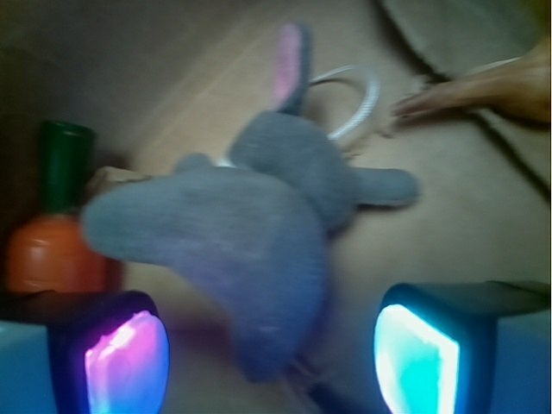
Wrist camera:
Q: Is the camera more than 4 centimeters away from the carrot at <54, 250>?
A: yes
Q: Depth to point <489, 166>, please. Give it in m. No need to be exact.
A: 0.09 meters
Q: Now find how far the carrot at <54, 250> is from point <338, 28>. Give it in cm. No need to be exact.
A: 13 centimeters
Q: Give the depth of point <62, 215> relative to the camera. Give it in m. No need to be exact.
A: 0.09 meters
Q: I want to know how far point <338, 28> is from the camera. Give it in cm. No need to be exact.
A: 11 centimeters
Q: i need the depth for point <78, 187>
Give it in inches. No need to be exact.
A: 4 inches
